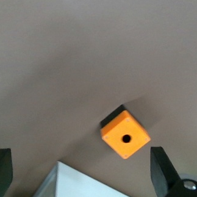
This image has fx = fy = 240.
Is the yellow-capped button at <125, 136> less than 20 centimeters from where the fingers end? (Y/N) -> N
